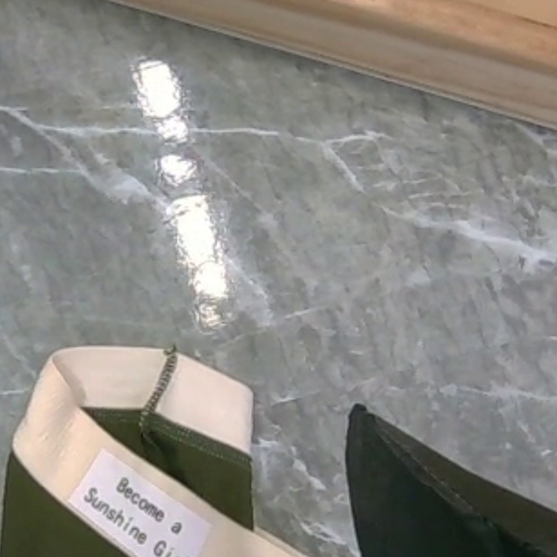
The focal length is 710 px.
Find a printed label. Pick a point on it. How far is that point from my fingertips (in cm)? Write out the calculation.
Where the fingertips would meet: pixel (147, 427), depth ~ 14.9 cm
Printed label: pixel (120, 503), depth ~ 30.2 cm
Forward = object depth - fingertip depth = 30.2 - 14.9 = 15.3 cm
Right of the fingertips ~ -1.7 cm
Down from the fingertips ~ 5.2 cm
Straight-line distance = sqrt(forward**2 + right**2 + down**2) = sqrt(15.3**2 + (-1.7)**2 + 5.2**2) = 16.2 cm
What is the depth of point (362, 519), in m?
0.137
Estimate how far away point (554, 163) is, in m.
0.336
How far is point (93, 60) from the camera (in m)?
0.336
